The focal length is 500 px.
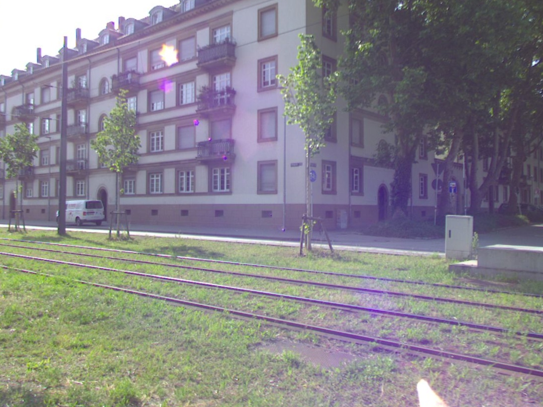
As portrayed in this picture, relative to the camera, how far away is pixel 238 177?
32.2 m

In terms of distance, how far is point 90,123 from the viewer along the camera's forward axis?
4409 centimetres

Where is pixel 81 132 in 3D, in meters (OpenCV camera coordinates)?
(-17.26, -6.25, 44.21)

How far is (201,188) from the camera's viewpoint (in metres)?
34.5

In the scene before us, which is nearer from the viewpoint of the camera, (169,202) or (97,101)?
(169,202)

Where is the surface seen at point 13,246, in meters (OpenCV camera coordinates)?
(-10.60, 1.70, 20.02)

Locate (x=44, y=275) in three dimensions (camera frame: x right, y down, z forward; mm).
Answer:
(-5087, 1563, 10956)

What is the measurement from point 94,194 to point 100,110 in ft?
23.7

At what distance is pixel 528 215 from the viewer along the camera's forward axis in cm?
4489

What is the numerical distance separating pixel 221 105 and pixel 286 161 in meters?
7.78

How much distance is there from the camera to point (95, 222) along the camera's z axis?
3716 centimetres

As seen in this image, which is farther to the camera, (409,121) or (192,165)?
(192,165)

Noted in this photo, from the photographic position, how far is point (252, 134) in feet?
103

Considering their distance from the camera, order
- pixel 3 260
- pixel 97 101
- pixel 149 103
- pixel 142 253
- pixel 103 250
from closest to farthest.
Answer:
pixel 3 260
pixel 142 253
pixel 103 250
pixel 149 103
pixel 97 101

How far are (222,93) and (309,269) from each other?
22.3 meters

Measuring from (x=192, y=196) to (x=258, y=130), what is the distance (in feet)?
24.0

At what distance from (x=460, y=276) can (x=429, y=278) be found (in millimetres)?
736

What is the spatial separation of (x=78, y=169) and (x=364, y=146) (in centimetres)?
2745

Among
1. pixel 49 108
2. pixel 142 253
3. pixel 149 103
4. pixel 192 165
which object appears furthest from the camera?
pixel 49 108

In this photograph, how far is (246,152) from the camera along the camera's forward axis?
3176cm

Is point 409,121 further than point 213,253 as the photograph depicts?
Yes

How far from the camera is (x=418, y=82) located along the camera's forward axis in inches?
848

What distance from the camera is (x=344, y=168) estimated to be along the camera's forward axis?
1264 inches
